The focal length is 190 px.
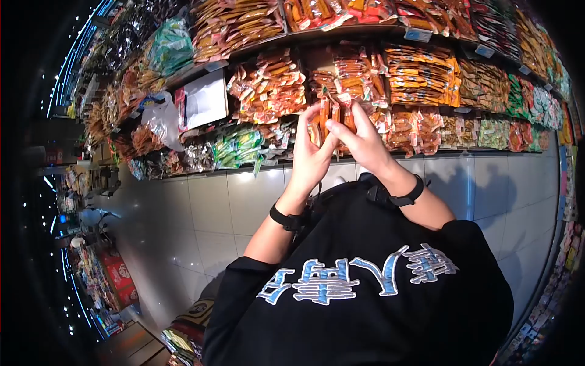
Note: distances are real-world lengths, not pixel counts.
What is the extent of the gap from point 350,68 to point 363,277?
662mm

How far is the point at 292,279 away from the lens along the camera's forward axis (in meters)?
0.235

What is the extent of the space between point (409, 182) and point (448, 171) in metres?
1.493

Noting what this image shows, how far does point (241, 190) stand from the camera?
1.864m

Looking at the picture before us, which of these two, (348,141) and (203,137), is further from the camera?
(203,137)

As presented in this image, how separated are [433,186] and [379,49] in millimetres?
1361

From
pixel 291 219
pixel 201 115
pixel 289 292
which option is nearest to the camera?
pixel 289 292

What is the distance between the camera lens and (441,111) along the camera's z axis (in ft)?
2.198

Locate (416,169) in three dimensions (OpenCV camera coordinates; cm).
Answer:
(91.3, -10.4, 133.1)

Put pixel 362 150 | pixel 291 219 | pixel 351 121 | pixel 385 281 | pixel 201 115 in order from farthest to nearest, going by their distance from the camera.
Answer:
1. pixel 201 115
2. pixel 291 219
3. pixel 351 121
4. pixel 362 150
5. pixel 385 281

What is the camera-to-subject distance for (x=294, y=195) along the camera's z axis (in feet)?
1.057

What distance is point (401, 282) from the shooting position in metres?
0.178

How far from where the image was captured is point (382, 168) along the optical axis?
0.281 meters

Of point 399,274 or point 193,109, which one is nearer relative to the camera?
point 399,274

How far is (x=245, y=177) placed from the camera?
1.921 m

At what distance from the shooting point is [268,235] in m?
0.342

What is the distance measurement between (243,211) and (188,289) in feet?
5.322

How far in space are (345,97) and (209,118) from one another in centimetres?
57.3

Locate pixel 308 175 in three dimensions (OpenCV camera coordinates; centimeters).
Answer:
(0.7, -1.1, 30.7)

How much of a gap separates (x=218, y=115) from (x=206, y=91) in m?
0.127

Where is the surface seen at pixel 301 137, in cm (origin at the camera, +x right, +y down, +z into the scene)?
(-0.6, -7.3, 30.2)

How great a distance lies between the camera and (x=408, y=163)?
133.1cm
